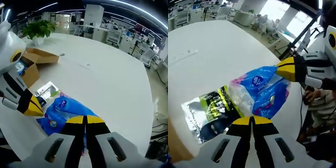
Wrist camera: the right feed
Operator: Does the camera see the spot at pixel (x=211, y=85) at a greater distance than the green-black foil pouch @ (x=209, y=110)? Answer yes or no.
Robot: Yes
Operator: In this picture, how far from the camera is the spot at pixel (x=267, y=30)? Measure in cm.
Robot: 267.4 cm
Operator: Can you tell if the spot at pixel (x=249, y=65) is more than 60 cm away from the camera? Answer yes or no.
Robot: No
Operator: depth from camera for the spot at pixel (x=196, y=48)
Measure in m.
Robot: 0.245 m
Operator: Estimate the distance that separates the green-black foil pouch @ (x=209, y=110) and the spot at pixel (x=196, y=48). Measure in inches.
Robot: 11.4 in
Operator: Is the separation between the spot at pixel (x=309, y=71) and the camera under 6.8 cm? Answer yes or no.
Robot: No
